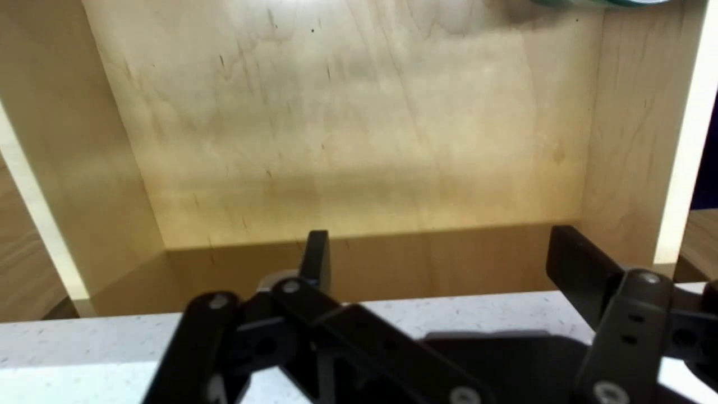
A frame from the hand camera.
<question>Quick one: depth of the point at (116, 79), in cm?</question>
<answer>29.6 centimetres</answer>
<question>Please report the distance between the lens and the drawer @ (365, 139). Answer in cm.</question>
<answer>30.5 centimetres</answer>
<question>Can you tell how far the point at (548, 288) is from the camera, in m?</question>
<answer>0.338 metres</answer>
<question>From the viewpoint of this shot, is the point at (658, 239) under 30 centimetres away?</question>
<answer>yes</answer>
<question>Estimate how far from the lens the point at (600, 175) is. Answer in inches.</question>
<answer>11.2 inches</answer>
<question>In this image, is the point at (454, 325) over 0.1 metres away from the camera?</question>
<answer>yes</answer>
